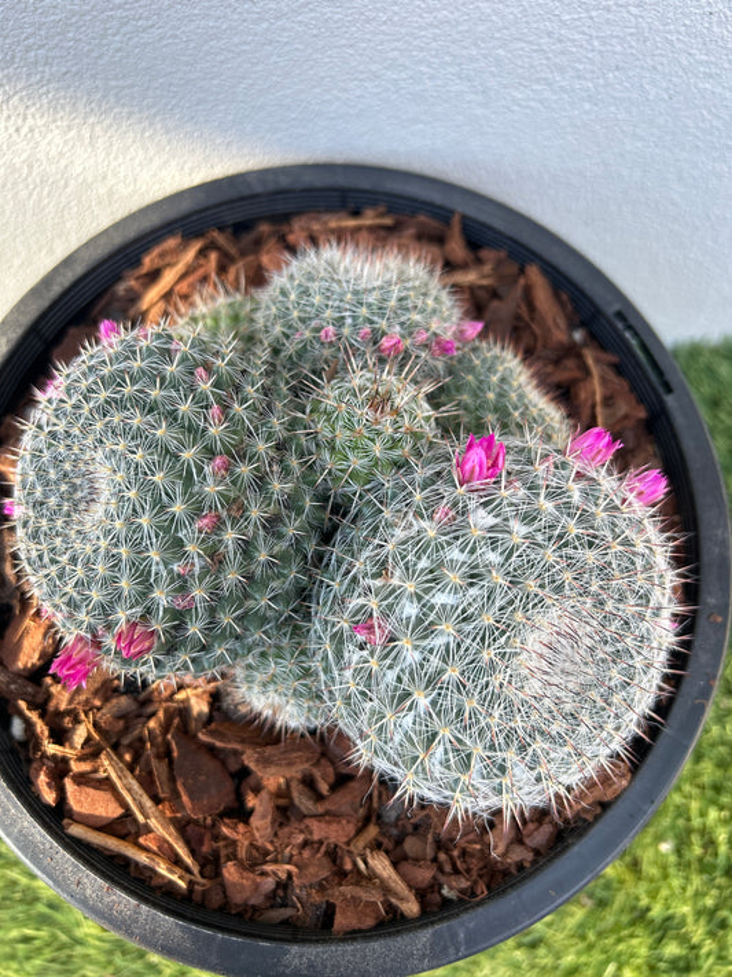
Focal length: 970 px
Q1. wondering how long the brown bark piece @ x=201, y=778 is
A1. The physical length of the brown bark piece @ x=201, y=778 comes to roughly 2.8 cm.

Q2. The wood chip @ x=129, y=852 — how long is it?
A2. The actual length of the wood chip @ x=129, y=852 is close to 4.1 cm.

Q3. What's the length of the vector from the cactus crown @ x=496, y=628 to the brown bark piece @ x=201, y=778?
A3. The 3D distance between the cactus crown @ x=496, y=628 and the brown bark piece @ x=201, y=778 comes to 11.1 cm.

